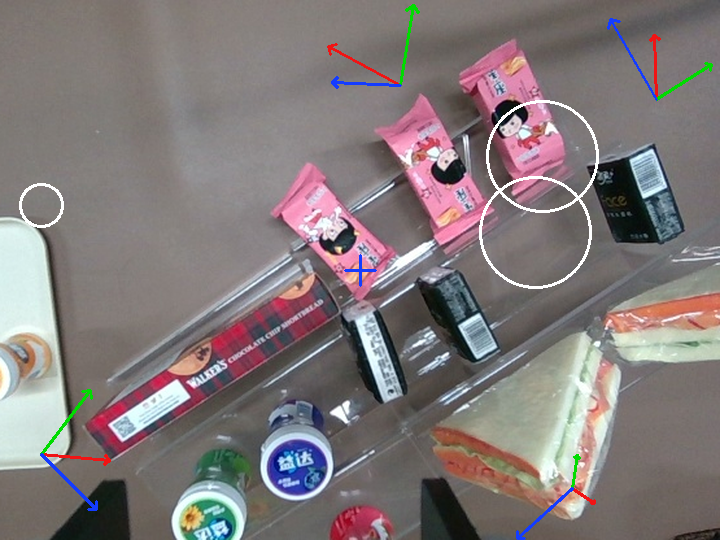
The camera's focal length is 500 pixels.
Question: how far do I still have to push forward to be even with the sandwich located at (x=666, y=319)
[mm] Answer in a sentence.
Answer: Only counting the approach direction, the sandwich located at (x=666, y=319) is forward of the fingertip plane by 202 millimeters.

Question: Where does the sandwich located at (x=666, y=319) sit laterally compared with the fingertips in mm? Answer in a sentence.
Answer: Relative to the jaws, the side-to-side position of the sandwich located at (x=666, y=319) is 261 millimeters to the right.

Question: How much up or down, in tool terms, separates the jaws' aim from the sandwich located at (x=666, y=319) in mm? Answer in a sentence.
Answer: The vertical component of the sandwich located at (x=666, y=319)'s offset from the gripper axis, in the wrist image, is 22 millimeters up.

